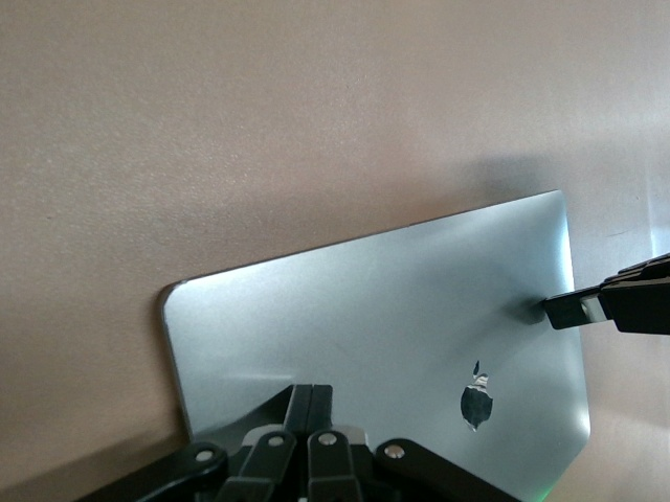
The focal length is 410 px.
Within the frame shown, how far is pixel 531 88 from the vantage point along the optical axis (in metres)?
0.30

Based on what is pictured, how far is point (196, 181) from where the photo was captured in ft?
0.47

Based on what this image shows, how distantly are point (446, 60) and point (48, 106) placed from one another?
205 millimetres

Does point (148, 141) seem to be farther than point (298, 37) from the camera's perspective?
No

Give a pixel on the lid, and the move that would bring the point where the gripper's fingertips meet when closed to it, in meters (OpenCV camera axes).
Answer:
(398, 315), offset (0.040, -0.032, 0.039)

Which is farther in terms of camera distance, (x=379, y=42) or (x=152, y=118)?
(x=379, y=42)

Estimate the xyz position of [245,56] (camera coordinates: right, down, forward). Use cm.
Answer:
(-3.6, -7.7, 15.7)

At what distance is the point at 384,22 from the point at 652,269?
0.713 ft

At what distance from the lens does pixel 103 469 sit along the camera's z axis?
12.4 centimetres

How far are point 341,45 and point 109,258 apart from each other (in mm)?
138

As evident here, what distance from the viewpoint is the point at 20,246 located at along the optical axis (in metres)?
0.11

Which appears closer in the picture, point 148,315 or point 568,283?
point 148,315

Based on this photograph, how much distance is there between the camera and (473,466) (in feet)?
0.79

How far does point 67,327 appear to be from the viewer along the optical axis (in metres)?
0.12

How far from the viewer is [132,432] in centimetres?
13.0

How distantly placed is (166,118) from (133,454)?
11.2 cm

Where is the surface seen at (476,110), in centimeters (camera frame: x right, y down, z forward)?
(8.9, -9.3, 25.8)

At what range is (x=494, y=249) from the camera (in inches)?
10.23
